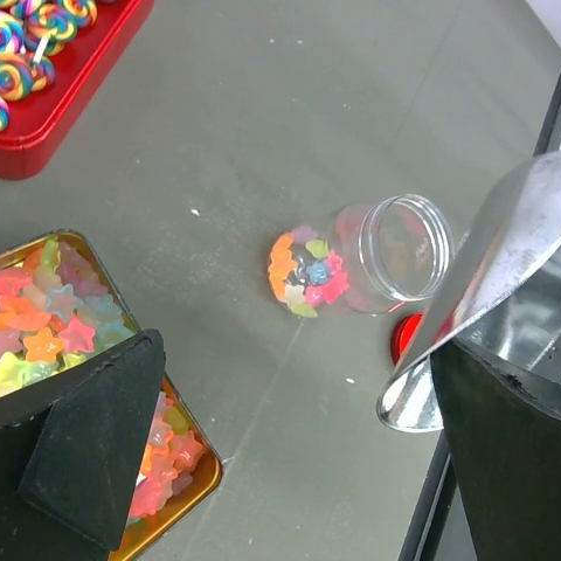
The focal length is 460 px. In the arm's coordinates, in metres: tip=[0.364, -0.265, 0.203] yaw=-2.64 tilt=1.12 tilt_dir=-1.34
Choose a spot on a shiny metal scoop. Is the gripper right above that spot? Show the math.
Shiny metal scoop: pixel (554, 222)
Going straight down, the gripper lands at: (166, 353)
Offset right in the image ≈ 0.043 m
Offset up in the image ≈ 0.029 m
Image right, in the arm's axes = (cos(yaw), sin(yaw)) = (cos(-2.64), sin(-2.64)) = (-0.877, -0.481)
Image up, in the arm's axes = (-sin(yaw), cos(yaw)) = (0.481, -0.877)
Move = offset right × image right + offset up × image up = 0.043 × (-0.877, -0.481) + 0.029 × (0.481, -0.877) = (-0.024, -0.046) m
Goal = tip + move = (0.364, -0.265) + (-0.024, -0.046) = (0.340, -0.311) m
Distance to move = √((-0.024)² + (-0.046)²) = 0.052 m
Lined up (within 0.02 m)? 0.052 ≥ 0.02, so no
